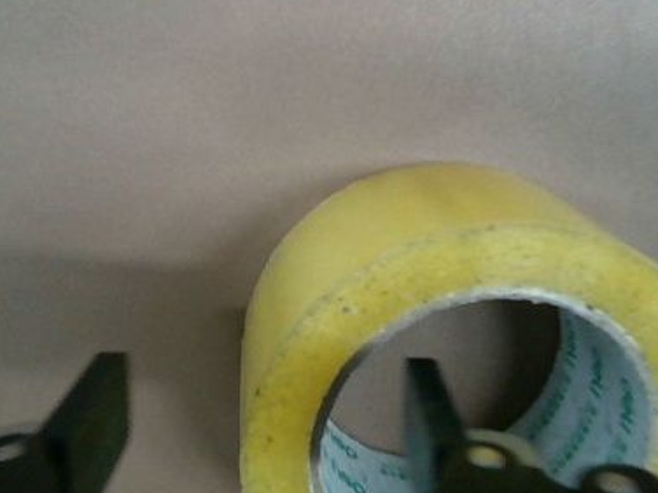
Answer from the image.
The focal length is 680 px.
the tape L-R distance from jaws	right 32 millimeters
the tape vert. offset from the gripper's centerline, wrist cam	up 48 millimeters
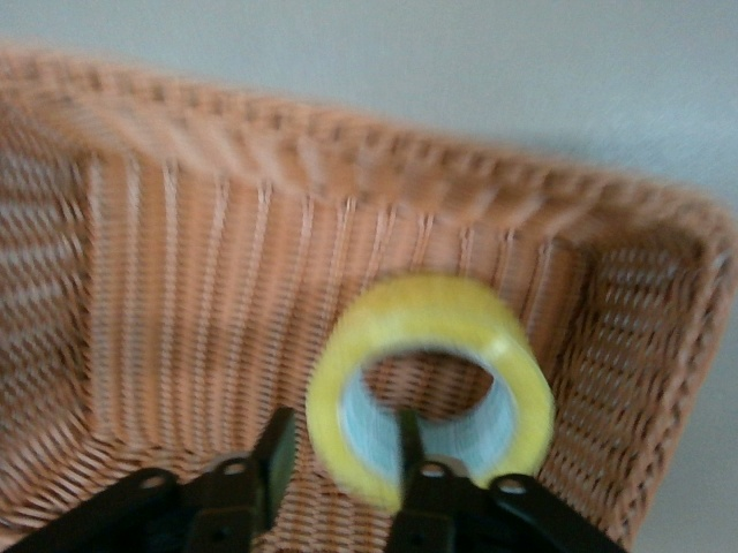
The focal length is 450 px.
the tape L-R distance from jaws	right 45 millimeters
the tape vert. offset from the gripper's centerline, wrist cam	up 45 millimeters
